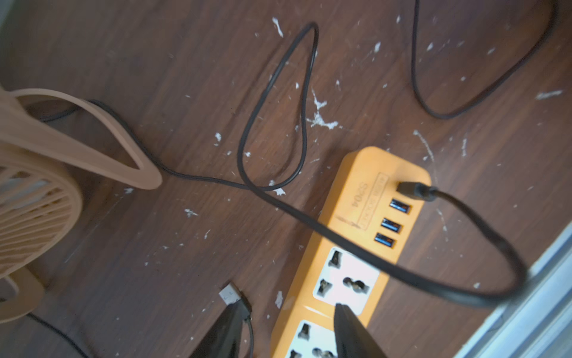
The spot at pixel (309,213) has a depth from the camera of 160 millimeters.
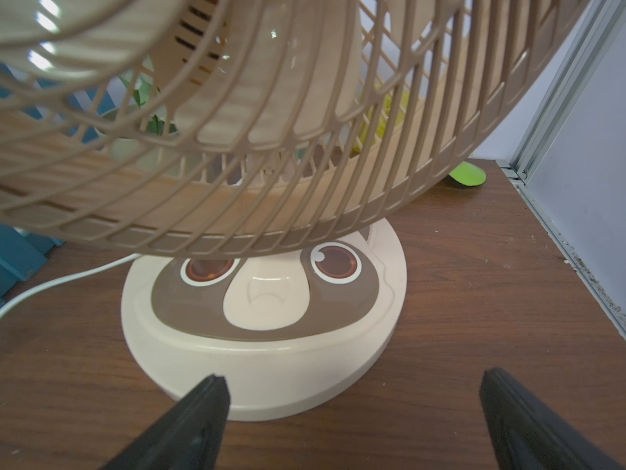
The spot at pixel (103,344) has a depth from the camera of 206 millimeters.
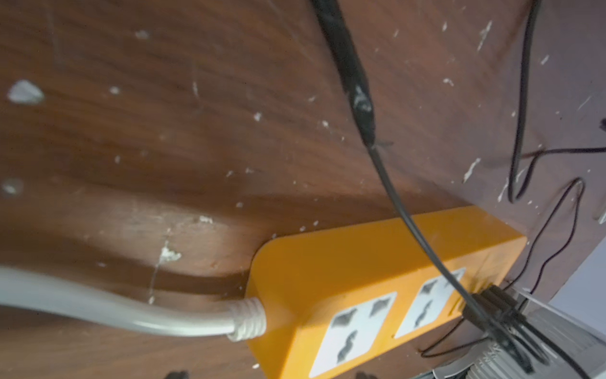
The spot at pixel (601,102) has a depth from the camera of 263 millimeters.
